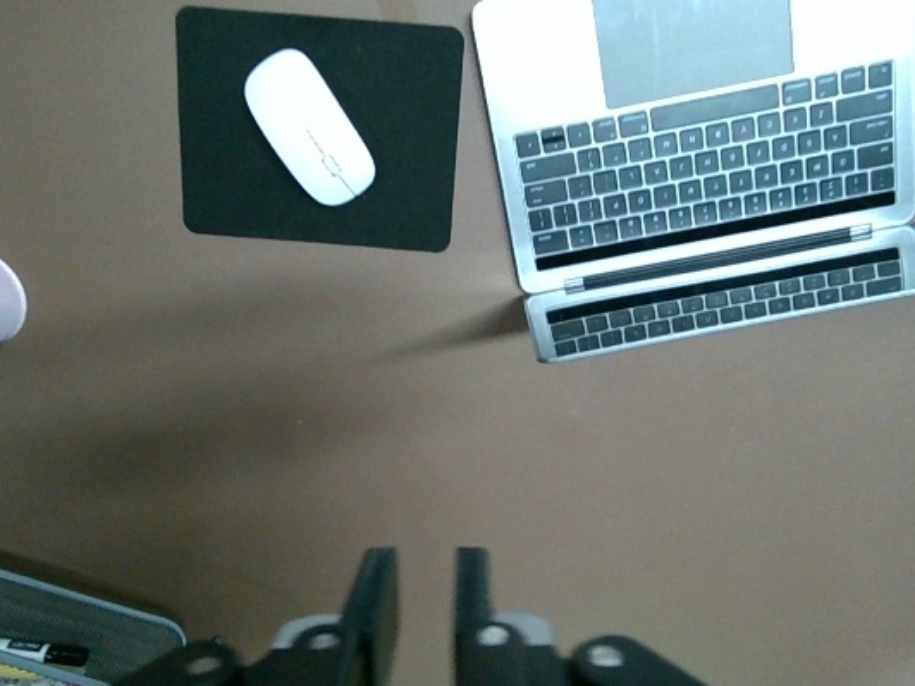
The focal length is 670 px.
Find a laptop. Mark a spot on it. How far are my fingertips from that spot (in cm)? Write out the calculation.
Where the fingertips would meet: at (426, 587), depth: about 16.4 cm
Laptop: at (700, 117), depth: about 47.9 cm
Ahead = object depth - fingertip depth = 47.9 - 16.4 = 31.5 cm
Right of the fingertips: about 17.8 cm
Down from the fingertips: about -21.9 cm
Distance = sqrt(ahead^2 + right^2 + down^2) = sqrt(31.5^2 + 17.8^2 + (-21.9)^2) = 42.3 cm
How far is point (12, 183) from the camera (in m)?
0.502
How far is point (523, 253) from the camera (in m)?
0.509
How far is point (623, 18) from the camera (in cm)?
46.1
